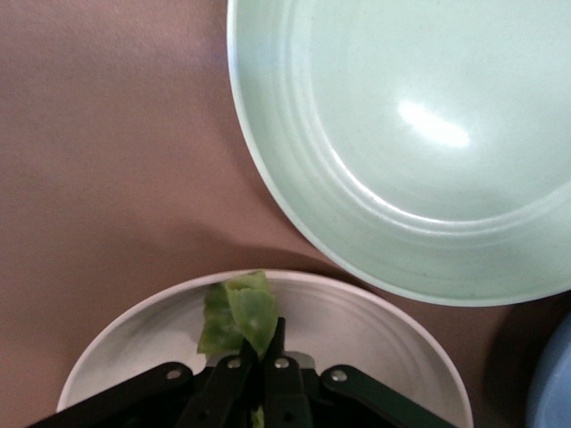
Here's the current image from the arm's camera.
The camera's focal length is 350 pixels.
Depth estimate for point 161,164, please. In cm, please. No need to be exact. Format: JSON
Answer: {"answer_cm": 15}
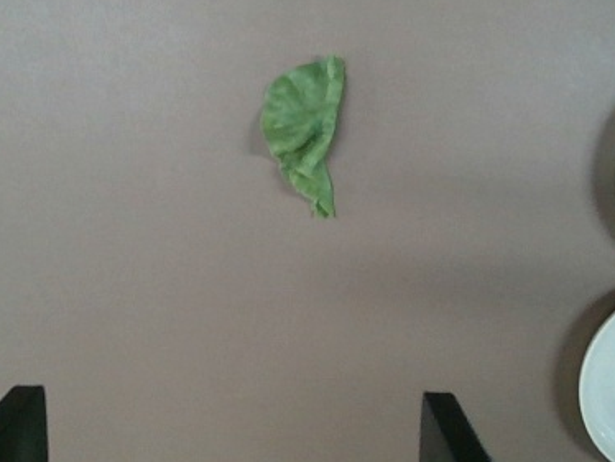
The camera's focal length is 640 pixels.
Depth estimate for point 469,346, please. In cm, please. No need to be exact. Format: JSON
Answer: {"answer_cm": 63}
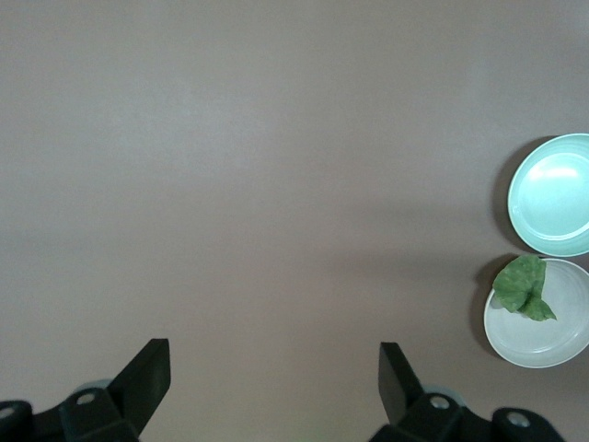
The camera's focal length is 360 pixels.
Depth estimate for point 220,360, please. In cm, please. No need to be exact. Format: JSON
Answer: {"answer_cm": 65}
